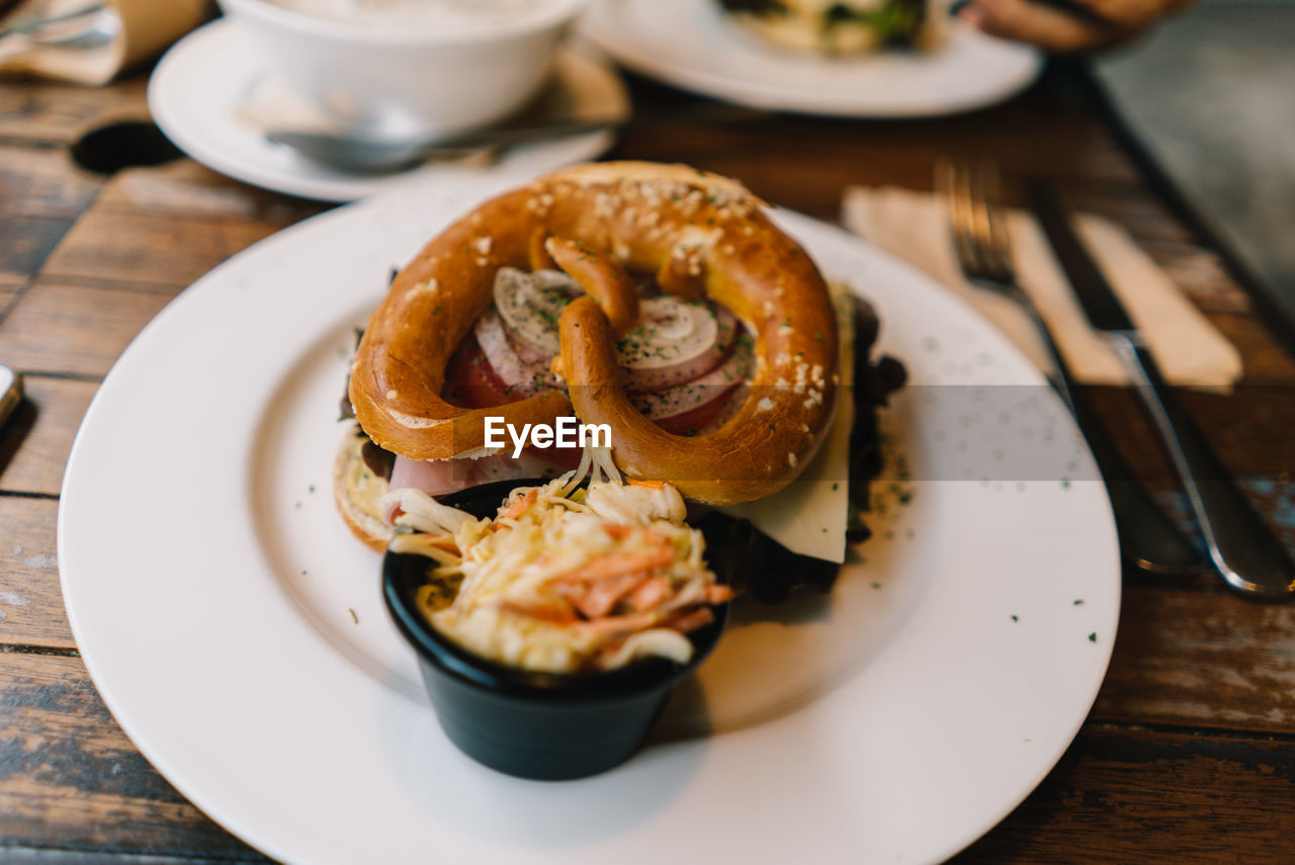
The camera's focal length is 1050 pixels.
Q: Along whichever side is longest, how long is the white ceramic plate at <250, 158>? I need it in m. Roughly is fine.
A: Roughly 0.17 m
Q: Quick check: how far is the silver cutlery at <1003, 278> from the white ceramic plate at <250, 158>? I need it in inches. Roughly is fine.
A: Roughly 10 in
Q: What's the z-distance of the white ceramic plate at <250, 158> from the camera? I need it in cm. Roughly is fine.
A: Roughly 36 cm
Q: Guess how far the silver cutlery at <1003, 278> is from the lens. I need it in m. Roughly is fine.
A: Roughly 0.36 m
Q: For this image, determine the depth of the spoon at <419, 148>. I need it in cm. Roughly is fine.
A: Roughly 37 cm
